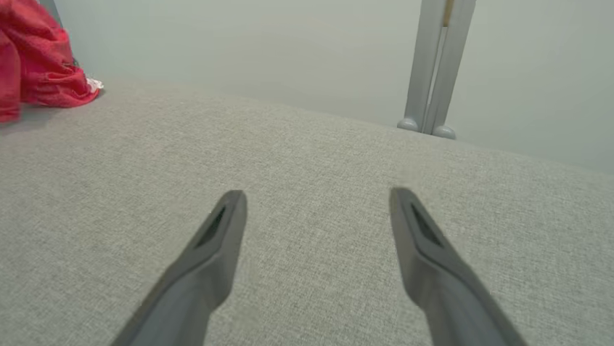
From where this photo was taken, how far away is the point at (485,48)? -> 55.6 cm.
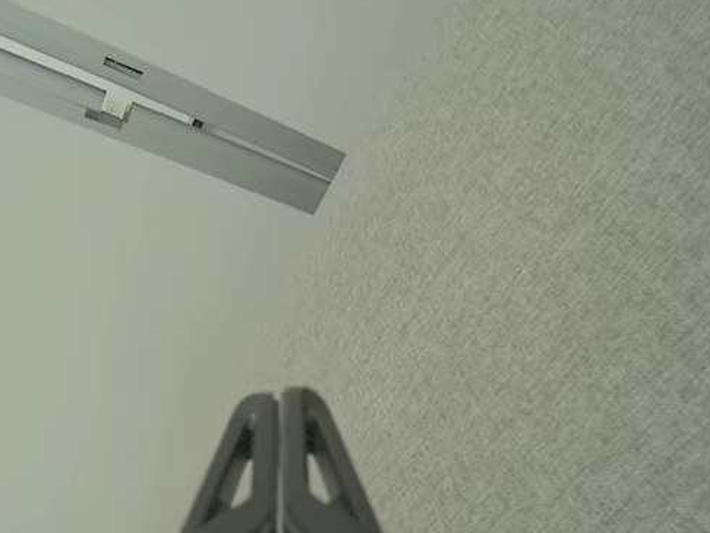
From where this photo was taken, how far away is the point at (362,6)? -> 68.4 cm.
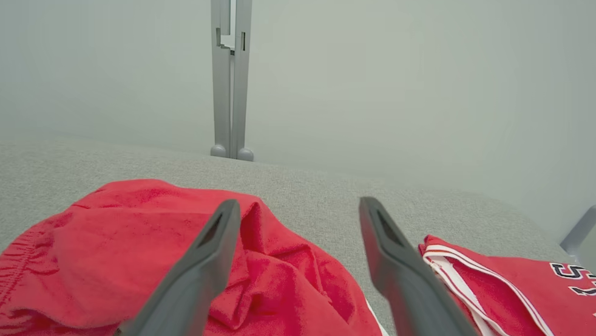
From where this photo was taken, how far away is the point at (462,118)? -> 68.7 cm.
